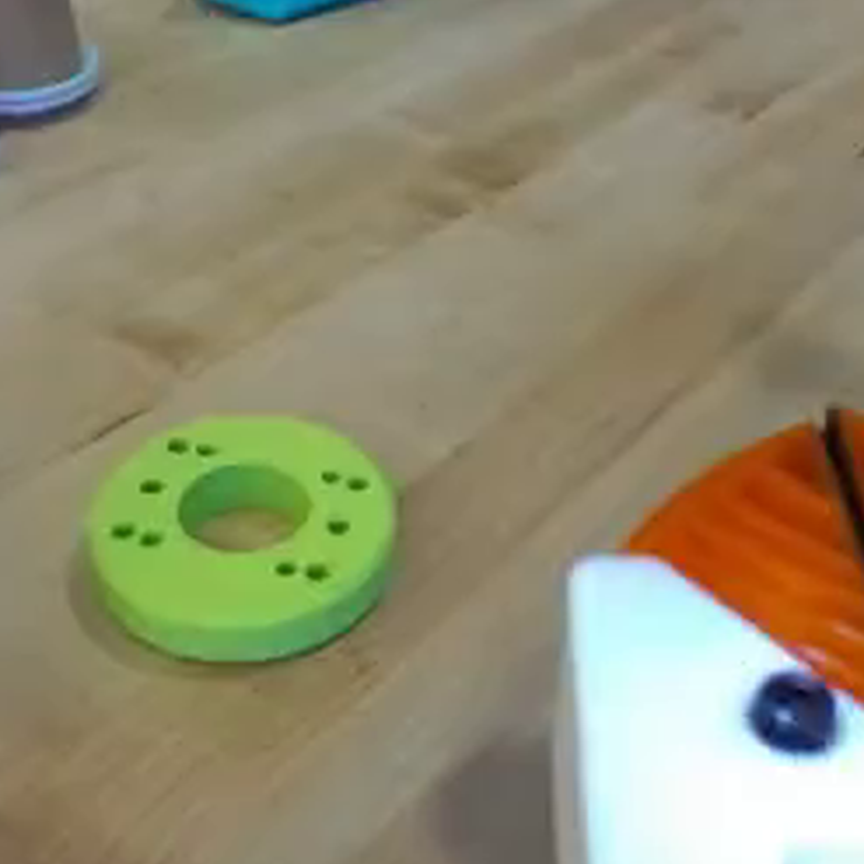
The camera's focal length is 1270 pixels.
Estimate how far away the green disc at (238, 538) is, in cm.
35.5
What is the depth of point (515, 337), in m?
0.482
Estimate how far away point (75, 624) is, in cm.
35.9
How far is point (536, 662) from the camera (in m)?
0.361
